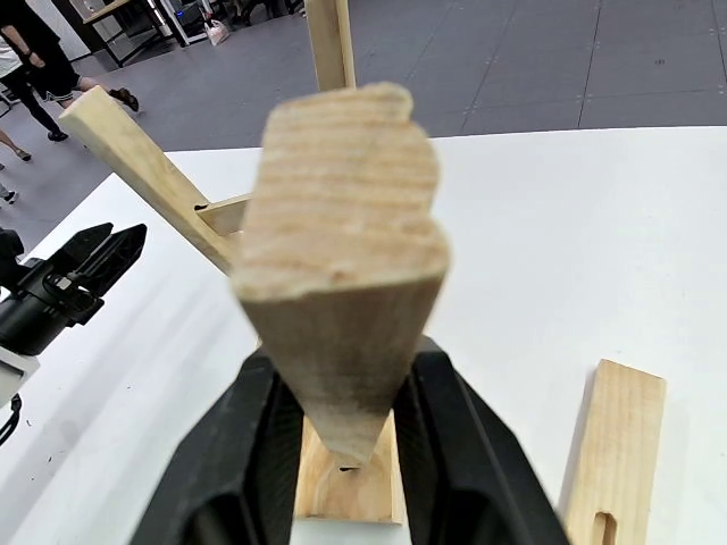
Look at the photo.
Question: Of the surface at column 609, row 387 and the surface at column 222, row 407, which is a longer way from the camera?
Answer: The surface at column 609, row 387

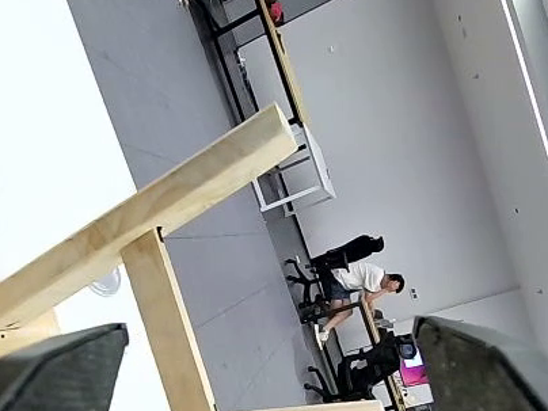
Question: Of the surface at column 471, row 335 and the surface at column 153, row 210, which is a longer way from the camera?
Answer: The surface at column 153, row 210

